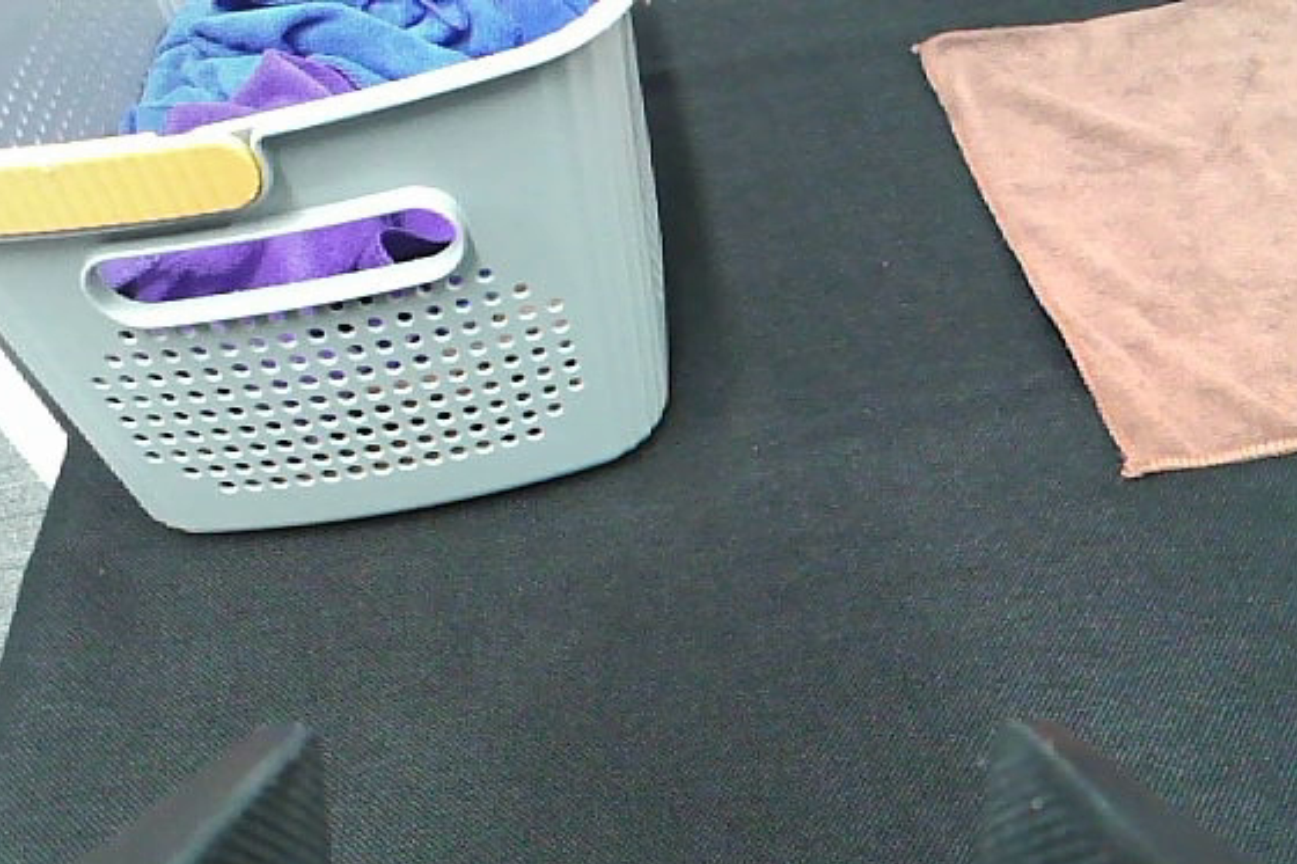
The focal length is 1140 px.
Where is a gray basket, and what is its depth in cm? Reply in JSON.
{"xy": [496, 364], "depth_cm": 41.3}
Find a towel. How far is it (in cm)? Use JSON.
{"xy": [1184, 163], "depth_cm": 55.6}
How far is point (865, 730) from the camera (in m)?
0.387
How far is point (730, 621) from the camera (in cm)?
42.1
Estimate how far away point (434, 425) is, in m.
0.431
